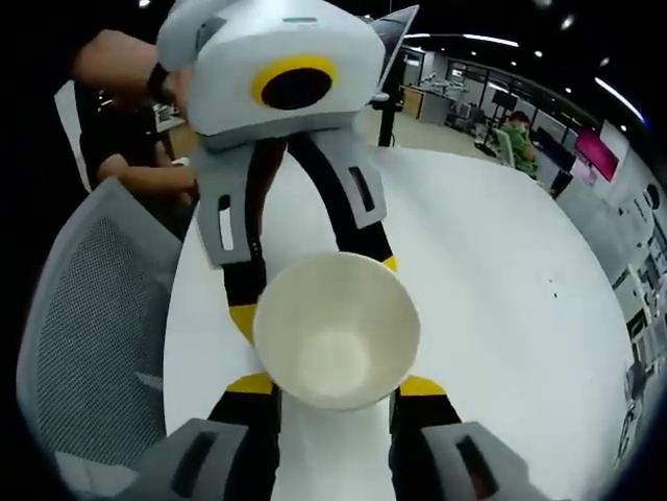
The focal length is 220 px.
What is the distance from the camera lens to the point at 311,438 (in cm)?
14.7

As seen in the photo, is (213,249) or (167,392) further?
(167,392)

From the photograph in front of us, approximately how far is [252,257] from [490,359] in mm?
264

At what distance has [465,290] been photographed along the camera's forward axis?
0.820ft

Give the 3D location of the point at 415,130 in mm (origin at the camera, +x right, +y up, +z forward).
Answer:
(1330, 2256, 2940)

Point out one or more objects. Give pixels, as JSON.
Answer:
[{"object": "chair", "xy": [89, 323]}]

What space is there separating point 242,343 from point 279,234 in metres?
0.156

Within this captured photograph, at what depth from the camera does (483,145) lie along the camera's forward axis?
2864 mm

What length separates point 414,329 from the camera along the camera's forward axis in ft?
0.292

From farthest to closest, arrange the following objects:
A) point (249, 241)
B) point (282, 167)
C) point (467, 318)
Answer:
point (282, 167)
point (467, 318)
point (249, 241)

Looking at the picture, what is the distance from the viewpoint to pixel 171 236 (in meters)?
0.270

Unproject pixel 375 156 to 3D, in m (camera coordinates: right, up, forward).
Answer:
(0.099, 0.270, 0.476)

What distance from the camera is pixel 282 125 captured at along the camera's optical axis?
0.082 metres

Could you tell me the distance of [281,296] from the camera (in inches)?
4.06

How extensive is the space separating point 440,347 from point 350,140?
21.1 cm

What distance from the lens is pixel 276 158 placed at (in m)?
0.125

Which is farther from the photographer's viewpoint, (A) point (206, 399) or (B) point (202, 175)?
(A) point (206, 399)

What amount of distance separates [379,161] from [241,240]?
17.68 inches
